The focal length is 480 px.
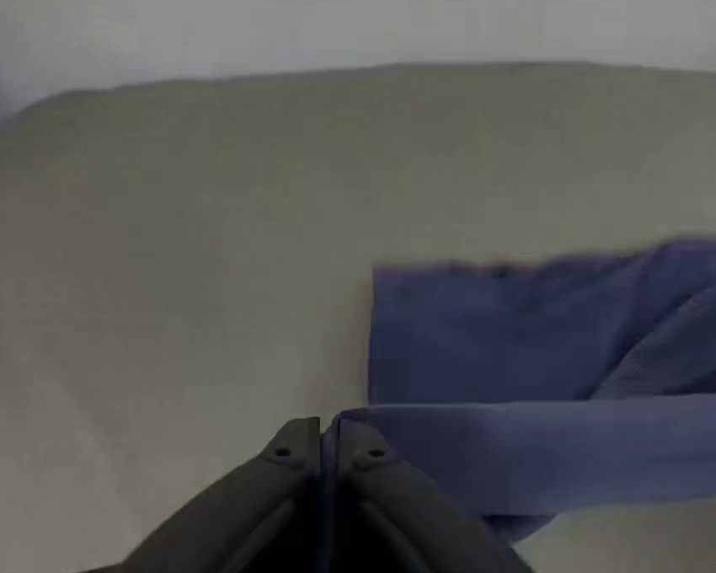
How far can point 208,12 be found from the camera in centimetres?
74.4

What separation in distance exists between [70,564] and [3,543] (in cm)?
5.9

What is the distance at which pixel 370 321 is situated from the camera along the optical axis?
36.2 centimetres

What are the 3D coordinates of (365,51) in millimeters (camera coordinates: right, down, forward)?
(17, -426, 798)

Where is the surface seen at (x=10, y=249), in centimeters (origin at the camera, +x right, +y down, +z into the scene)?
(-40.5, -3.3, 46.0)

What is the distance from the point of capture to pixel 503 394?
29.7cm

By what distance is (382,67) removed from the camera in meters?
0.762

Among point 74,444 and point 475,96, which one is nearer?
point 74,444

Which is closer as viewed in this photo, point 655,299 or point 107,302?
point 655,299

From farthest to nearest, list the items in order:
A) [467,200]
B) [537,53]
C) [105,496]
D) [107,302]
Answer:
[537,53] → [467,200] → [107,302] → [105,496]

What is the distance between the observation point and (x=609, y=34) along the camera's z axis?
73.5 centimetres

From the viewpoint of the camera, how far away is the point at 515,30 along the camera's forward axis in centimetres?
75.1

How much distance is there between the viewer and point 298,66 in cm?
82.3

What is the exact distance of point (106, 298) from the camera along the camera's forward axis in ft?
1.306

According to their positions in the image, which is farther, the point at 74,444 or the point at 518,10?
the point at 518,10

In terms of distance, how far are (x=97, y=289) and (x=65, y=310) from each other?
0.037 m

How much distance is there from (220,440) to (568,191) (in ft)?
1.316

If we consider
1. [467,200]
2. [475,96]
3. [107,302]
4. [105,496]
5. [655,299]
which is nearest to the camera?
[105,496]

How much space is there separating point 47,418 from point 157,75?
0.762m

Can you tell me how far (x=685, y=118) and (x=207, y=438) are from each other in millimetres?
722

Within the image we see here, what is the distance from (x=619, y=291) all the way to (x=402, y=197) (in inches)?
9.10

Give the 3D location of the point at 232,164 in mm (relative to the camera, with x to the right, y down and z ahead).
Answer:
(-152, -145, 547)

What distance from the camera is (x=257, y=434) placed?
0.303 meters
